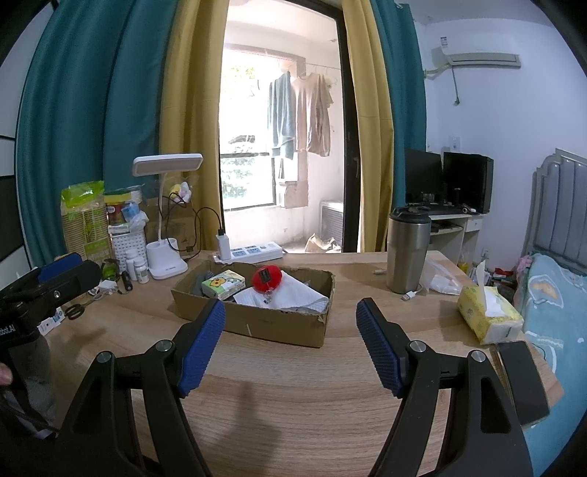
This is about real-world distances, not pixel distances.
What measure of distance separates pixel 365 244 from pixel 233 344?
0.916 metres

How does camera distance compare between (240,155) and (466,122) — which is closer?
(466,122)

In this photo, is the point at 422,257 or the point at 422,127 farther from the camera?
the point at 422,127

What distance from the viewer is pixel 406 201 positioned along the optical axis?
143.7cm

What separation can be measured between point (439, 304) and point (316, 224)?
255.4cm

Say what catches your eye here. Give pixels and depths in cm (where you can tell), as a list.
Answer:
- steel tumbler [408,250]: 38.2 cm
- red plush toy [267,280]: 35.8 cm
- bed [550,294]
- power strip [253,251]: 60.5 cm
- lamp [165,260]: 53.6 cm
- shallow cardboard box [272,327]: 29.9 cm

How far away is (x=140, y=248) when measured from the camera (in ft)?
1.676

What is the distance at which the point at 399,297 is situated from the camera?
1.328ft

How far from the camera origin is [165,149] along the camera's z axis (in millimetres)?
626

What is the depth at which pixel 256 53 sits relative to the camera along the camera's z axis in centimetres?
150.2

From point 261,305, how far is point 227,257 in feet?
0.888

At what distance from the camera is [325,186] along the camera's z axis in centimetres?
274.9

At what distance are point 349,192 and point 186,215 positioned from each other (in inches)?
39.89

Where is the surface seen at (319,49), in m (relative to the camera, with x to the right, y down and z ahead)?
(0.270, -1.729, 1.501)

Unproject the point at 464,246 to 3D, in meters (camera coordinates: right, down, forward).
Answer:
(1.400, 0.051, 1.426)

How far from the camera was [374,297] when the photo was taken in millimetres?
415

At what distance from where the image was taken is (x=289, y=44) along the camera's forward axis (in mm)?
1491

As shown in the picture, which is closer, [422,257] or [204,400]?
[204,400]
